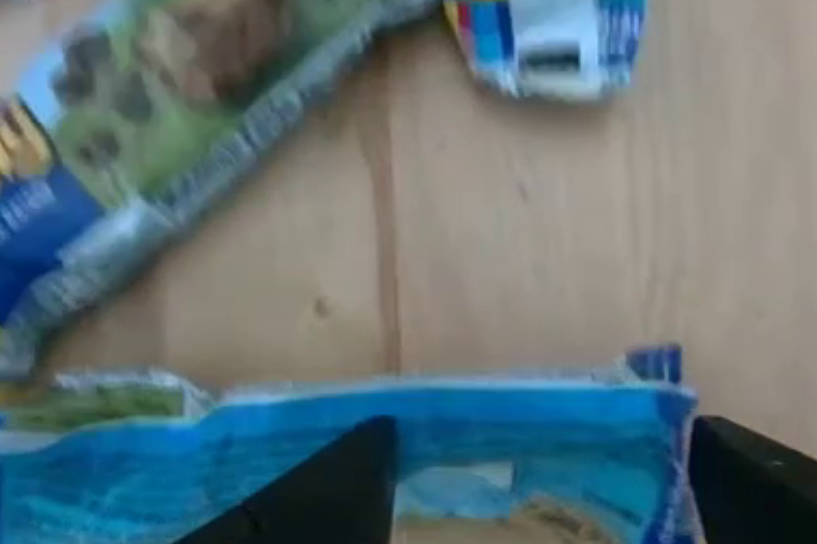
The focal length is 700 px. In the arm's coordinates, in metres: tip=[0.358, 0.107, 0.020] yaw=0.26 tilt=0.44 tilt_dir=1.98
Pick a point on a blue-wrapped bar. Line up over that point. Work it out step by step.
Blue-wrapped bar: at (196, 469)
Spot straight below the gripper: (546, 443)
Error right in the image: about -0.055 m
Error up in the image: about -0.005 m
Image right, in the arm's axes = (cos(yaw), sin(yaw)) = (cos(0.26), sin(0.26)) = (0.966, 0.257)
Image up, in the arm's axes = (-sin(yaw), cos(yaw)) = (-0.257, 0.966)
Move = error right * image right + error up * image up = -0.055 * (0.966, 0.257) + (-0.005) * (-0.257, 0.966) = (-0.052, -0.019) m
New position = tip + move = (0.358, 0.107) + (-0.052, -0.019) = (0.306, 0.088) m
Distance to move = sqrt((-0.052)^2 + (-0.019)^2) = 0.055 m
Lined up to begin with (within 0.02 m)? 0.055 >= 0.02, so no
